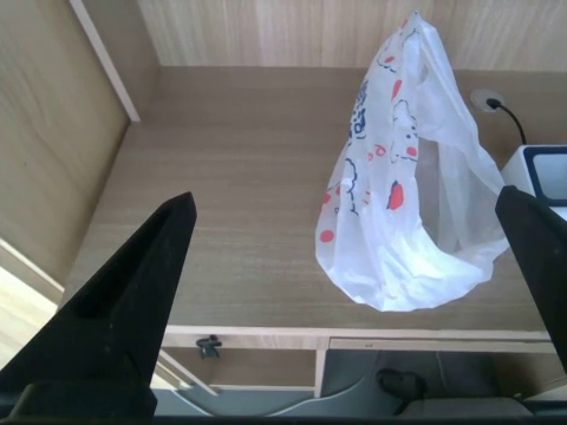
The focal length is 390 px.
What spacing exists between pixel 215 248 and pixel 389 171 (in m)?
0.23

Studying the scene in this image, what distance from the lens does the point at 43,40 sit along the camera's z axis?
45.6 cm

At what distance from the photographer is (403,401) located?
1010mm

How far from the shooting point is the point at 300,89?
26.28 inches

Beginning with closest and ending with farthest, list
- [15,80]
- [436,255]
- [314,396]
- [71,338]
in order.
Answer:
[71,338] → [436,255] → [15,80] → [314,396]

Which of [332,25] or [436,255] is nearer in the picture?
[436,255]

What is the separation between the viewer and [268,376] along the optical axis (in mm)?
969

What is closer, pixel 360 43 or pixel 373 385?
pixel 360 43

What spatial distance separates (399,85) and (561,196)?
240 millimetres

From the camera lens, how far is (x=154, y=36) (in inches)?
26.07

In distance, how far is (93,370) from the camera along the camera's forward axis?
72 millimetres

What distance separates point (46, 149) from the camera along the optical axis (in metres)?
0.47

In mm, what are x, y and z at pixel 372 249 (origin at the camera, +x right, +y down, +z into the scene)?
(92, 39, 406)

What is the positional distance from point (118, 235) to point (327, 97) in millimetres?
385

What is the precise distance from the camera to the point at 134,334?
0.09 meters

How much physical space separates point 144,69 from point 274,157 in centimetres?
26.5

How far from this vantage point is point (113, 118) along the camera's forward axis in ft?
1.97

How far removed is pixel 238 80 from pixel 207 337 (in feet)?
1.42

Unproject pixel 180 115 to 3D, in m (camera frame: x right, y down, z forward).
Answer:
(-0.166, -0.155, 0.641)

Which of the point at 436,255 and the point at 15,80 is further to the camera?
the point at 15,80

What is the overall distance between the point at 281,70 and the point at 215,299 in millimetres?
431

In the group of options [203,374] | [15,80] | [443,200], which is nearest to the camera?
[15,80]

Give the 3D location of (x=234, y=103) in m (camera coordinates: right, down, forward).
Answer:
(-0.081, -0.178, 0.652)
